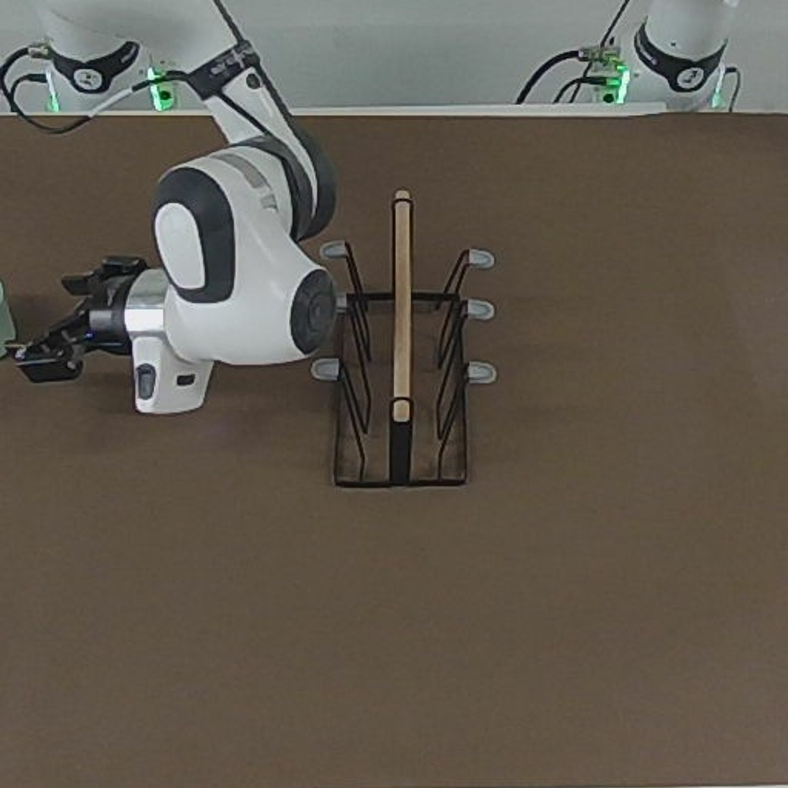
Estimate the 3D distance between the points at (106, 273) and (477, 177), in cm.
47.9
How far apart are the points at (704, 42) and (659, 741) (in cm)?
87.5
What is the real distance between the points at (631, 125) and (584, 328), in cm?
33.8
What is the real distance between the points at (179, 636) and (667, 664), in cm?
44.1
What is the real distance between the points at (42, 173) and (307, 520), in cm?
57.4
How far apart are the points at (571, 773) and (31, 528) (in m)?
0.54
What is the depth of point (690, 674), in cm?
84.4
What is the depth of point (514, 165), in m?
1.21
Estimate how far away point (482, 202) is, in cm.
116.6
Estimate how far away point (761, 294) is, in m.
1.08
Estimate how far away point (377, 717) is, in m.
0.82
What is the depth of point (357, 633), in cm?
85.9
